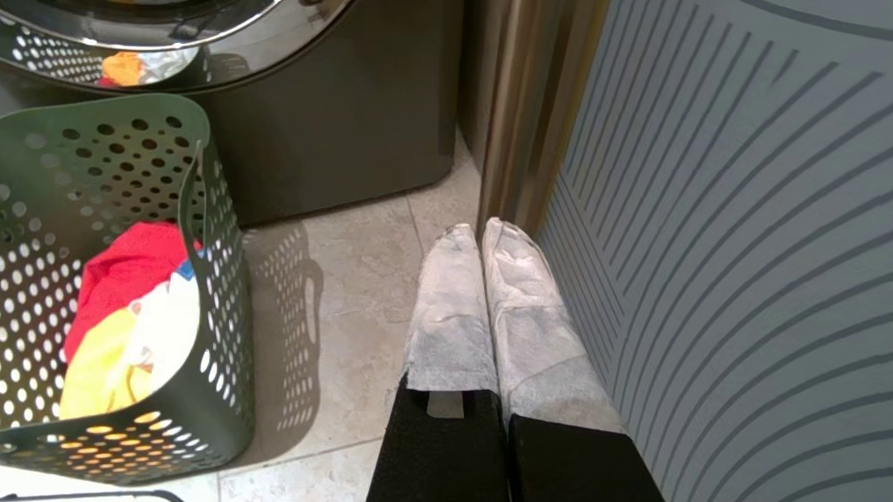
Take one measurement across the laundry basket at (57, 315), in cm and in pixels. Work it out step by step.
Real size ≈ 39.7 cm
Opposite edges: (51, 107), (63, 475)
Size in the image = sqrt((63 - 51)^2 + (475 - 107)^2) = 368 px
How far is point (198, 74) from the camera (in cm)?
64.1
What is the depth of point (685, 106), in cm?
26.1
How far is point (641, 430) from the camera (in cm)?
36.7
